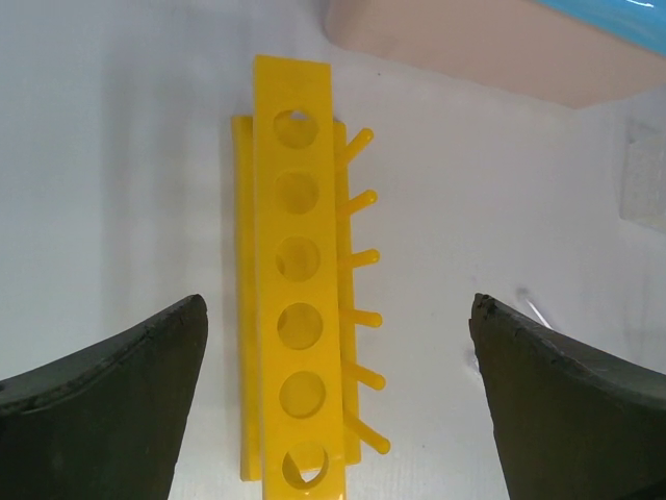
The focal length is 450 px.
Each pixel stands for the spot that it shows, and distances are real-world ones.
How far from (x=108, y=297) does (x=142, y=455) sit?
191mm

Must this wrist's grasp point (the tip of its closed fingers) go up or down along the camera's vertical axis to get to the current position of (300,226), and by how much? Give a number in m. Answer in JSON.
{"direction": "up", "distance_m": 0.029}

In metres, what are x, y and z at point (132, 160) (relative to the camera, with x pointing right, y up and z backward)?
(-0.124, 0.055, -0.279)

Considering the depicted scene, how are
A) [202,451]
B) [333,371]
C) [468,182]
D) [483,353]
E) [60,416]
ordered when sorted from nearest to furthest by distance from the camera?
[60,416]
[483,353]
[333,371]
[202,451]
[468,182]

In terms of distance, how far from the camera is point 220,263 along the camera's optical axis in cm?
29.0

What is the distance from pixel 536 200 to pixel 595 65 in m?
0.11

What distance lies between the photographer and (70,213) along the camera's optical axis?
0.27 m

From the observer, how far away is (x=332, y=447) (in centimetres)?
20.8

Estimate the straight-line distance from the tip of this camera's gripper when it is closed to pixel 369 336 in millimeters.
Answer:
174

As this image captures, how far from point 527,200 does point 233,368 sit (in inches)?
10.46

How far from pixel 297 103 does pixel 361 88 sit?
0.423 ft

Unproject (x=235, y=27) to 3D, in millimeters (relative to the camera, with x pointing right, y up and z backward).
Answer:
(-67, 152, -307)

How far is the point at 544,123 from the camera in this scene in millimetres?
380

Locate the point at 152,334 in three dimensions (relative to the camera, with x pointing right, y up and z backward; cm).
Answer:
(-4.3, -2.0, -10.7)

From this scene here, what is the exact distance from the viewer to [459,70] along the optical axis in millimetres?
341

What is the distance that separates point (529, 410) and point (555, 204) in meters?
0.32

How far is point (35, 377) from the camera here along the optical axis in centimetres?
8.4

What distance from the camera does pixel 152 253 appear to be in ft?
0.91

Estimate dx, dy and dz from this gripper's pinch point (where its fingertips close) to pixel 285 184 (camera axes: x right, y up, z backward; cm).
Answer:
(-2.5, 5.0, -7.0)

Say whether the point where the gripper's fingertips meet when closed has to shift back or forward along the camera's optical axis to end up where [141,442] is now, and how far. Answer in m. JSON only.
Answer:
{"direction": "back", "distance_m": 0.049}

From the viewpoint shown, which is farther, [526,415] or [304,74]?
[304,74]

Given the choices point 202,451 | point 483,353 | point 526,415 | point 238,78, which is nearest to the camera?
point 526,415

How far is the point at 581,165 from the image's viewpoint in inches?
15.27

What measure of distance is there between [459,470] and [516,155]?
0.25 m

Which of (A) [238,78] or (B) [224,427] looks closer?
(B) [224,427]

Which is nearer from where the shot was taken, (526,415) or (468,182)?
(526,415)

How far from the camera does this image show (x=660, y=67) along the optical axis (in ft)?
0.93
